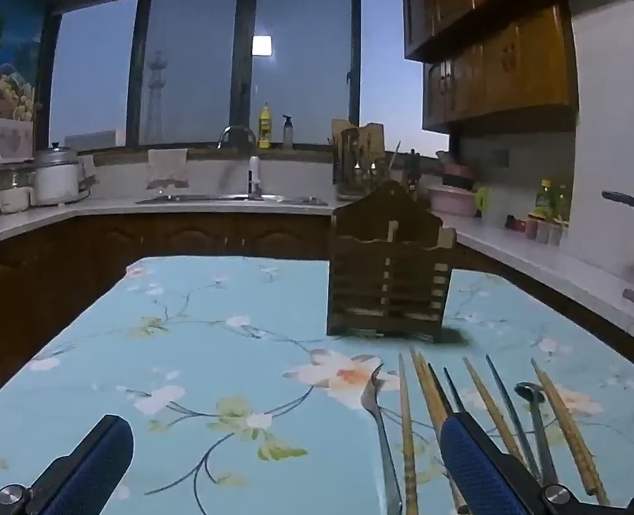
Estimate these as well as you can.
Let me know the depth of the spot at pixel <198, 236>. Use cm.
144.2 cm

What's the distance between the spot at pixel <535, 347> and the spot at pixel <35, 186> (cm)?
205.1 cm

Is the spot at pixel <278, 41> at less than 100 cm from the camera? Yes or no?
No

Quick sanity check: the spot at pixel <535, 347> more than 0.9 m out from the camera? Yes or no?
No

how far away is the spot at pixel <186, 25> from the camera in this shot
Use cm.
189.4 cm

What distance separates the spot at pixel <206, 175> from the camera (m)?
1.925 m

